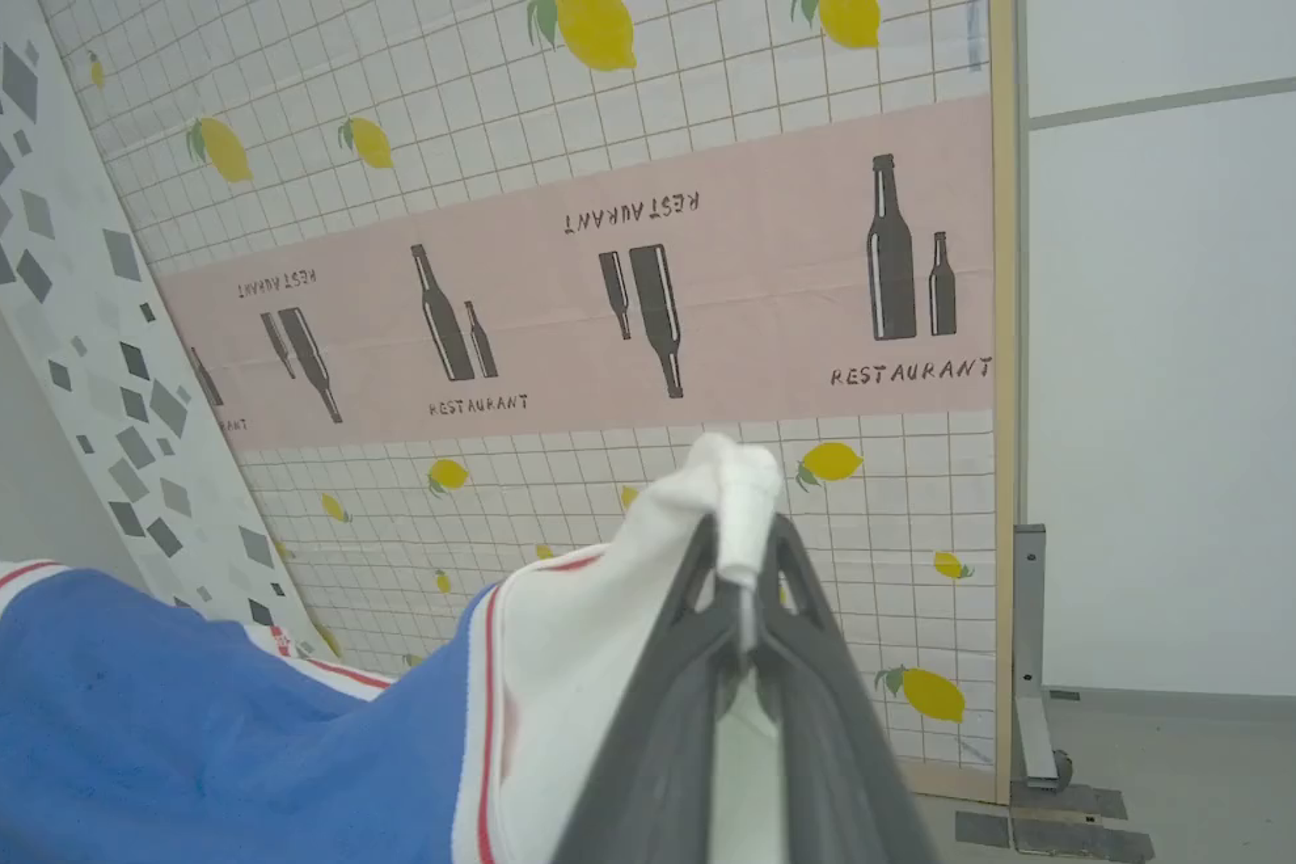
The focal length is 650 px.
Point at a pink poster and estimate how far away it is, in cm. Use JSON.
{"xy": [746, 279], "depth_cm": 73.2}
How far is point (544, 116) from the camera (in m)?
0.722
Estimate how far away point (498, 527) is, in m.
1.003
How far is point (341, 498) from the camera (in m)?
1.088
